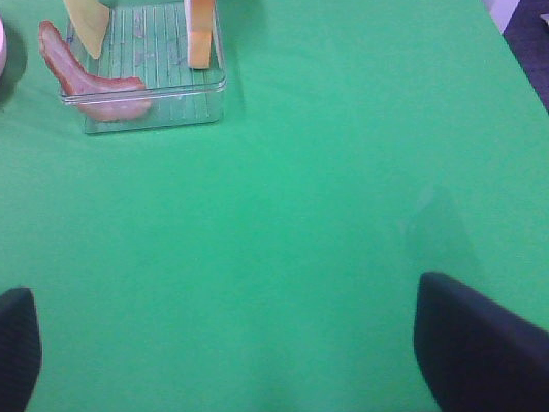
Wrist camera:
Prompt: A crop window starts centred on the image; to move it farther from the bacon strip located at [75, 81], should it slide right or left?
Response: right

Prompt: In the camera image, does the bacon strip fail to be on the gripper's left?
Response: no

